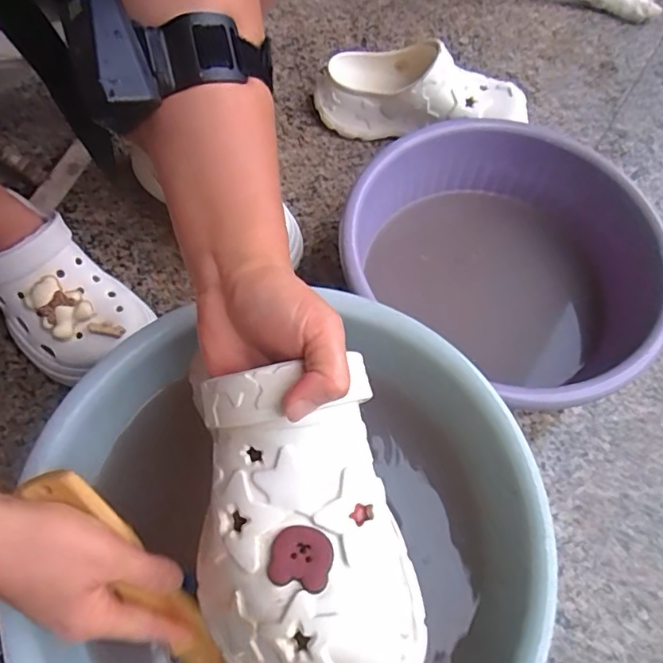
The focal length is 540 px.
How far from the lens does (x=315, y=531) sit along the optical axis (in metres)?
0.270

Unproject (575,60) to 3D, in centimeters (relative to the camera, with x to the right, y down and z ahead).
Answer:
(33.8, -37.7, 75.1)

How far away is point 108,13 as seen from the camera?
0.878 ft

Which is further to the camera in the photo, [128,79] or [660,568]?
[660,568]

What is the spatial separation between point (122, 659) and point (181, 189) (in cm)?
29.6

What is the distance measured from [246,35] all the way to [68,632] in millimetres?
339

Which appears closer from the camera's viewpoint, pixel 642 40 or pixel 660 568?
pixel 660 568

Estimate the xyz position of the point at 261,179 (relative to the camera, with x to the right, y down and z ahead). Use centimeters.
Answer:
(-3.8, -8.3, 29.5)

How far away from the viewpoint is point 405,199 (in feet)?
1.864

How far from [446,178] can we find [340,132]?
15.6 centimetres

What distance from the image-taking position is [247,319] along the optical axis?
26.8 centimetres

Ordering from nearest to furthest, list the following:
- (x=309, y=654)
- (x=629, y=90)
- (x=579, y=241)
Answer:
(x=309, y=654) < (x=579, y=241) < (x=629, y=90)

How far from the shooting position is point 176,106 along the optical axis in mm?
287

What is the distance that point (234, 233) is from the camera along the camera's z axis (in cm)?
28.2

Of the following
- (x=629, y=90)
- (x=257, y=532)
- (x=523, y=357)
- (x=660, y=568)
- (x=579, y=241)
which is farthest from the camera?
(x=629, y=90)

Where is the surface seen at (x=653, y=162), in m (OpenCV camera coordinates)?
(0.402, -0.211, 0.676)

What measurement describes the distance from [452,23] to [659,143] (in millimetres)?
323

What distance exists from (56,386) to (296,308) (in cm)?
35.8

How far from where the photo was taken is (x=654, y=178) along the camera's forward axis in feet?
2.185

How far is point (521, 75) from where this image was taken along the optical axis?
28.66 inches

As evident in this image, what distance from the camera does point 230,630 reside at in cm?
27.2

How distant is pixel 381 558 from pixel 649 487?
0.353m

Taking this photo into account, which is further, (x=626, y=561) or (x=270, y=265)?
(x=626, y=561)
